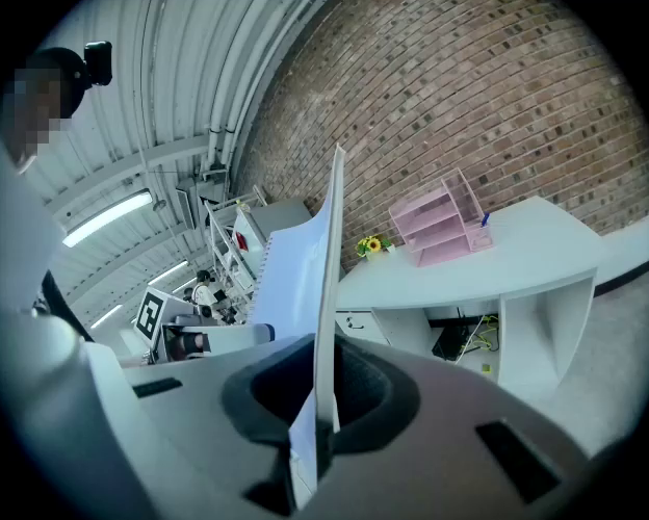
Find the distance between the organizer @ x=439, y=231 and the camera. Answer: 58.0 cm.
How far is the spot at x=248, y=186 from me, looking through this camera? Answer: 190.4 cm.
Checking: how far is the spot at x=382, y=185 from my camera right now? Answer: 90.2 cm.
depth from camera for the spot at x=388, y=140 Answer: 73.6 cm.
